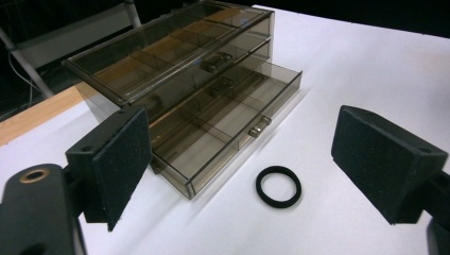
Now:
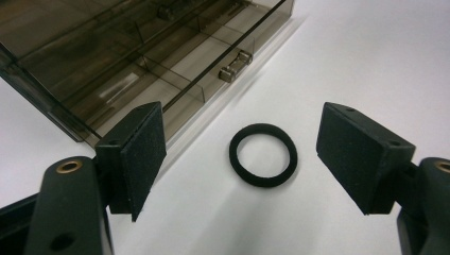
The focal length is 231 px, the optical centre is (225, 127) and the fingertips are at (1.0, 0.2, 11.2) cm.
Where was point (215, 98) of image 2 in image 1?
[246, 147]
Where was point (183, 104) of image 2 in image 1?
[225, 152]
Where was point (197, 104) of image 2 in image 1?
[233, 151]
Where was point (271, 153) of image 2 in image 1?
[284, 186]
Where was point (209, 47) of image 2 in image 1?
[240, 110]
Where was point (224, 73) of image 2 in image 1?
[252, 132]
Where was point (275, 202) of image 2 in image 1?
[286, 218]
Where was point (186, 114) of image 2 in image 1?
[225, 158]
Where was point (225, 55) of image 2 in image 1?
[254, 119]
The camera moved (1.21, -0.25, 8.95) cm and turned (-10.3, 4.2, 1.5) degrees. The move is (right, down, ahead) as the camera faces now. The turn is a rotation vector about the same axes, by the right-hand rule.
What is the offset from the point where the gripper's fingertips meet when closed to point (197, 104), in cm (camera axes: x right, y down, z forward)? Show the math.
Same point in image 1: (233, 151)
Lens distortion: small
With the camera's turn undone = (233, 151) rotated by (10.3, -4.2, -1.5) degrees = (216, 109)
Parallax in x = 216 − 197 = 19 px
Pixels from centre = 216 − 225 = -9 px
Depth = (focal length × move right − pixels from centre × move ahead) / parallax = (231 × 1.21 − (-9) × 8.95) / 19 = (279.51 − (-80.55)) / 19 = 360.06 / 19 = 19.0 cm
Right of the camera = (x − centre x) × depth / focal length = (197 − 225) × 19.0 / 231 = -2.3 cm
Down from the camera = (y − centre y) × depth / focal length = (104 − 127) × 19.0 / 231 = -1.9 cm
Offset = (right, down, depth) − fingertips = (-2.3, -1.9, 19.0) − (1.0, 0.2, 11.2) = (-3.3, -2.1, 7.8) cm
Between the fingers? no
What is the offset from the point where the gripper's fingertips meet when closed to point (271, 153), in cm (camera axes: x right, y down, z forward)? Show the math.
Same point in image 1: (284, 186)
Lens distortion: small
With the camera's turn undone = (284, 186) rotated by (10.3, -4.2, -1.5) degrees = (266, 141)
Parallax in y = 141 − 153 = -12 px
Pixels from centre = 141 − 127 = 14 px
Depth = (focal length × move down − pixels from centre × move ahead) / parallax = (231 × (-0.25) − 14 × 8.95) / (-12) = (-57.75 − 125.3) / (-12) = -183.05 / (-12) = 15.3 cm
Right of the camera = (x − centre x) × depth / focal length = (271 − 225) × 15.3 / 231 = 3.0 cm
Down from the camera = (y − centre y) × depth / focal length = (153 − 127) × 15.3 / 231 = 1.7 cm
Offset = (right, down, depth) − fingertips = (3.0, 1.7, 15.3) − (1.0, 0.2, 11.2) = (2.0, 1.5, 4.1) cm
Between the fingers? no
